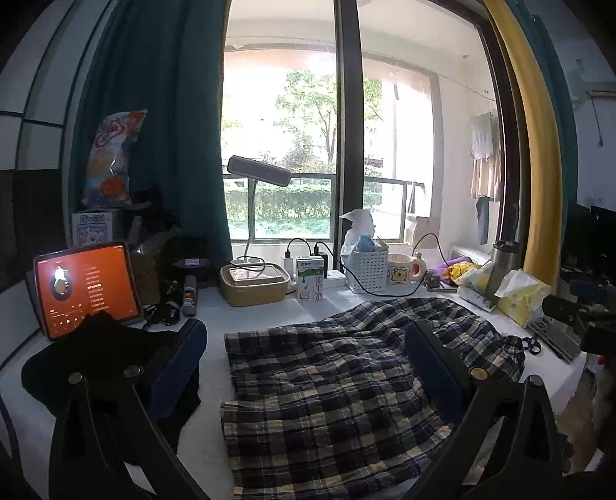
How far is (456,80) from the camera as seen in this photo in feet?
5.06

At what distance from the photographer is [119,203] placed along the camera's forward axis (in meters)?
0.47

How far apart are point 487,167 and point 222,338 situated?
205.0 cm

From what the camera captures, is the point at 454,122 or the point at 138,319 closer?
the point at 138,319

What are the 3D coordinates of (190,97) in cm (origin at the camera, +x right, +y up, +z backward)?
(-27.7, 38.1, -42.8)

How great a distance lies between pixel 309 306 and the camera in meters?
0.56

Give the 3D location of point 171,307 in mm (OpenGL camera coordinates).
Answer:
(-290, -117, -444)

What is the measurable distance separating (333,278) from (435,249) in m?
2.06

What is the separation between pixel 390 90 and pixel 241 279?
2.48m

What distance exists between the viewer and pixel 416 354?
0.10 m

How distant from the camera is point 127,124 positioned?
0.46 meters

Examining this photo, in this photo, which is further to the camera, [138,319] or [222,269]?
[222,269]

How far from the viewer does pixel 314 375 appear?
32.0 centimetres

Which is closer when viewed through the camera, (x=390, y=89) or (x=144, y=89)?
(x=144, y=89)

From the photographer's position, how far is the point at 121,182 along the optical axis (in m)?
0.47

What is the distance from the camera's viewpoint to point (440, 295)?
57.5 cm

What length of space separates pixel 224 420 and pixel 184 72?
2.295 feet

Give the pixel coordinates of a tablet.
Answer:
[87, 287]
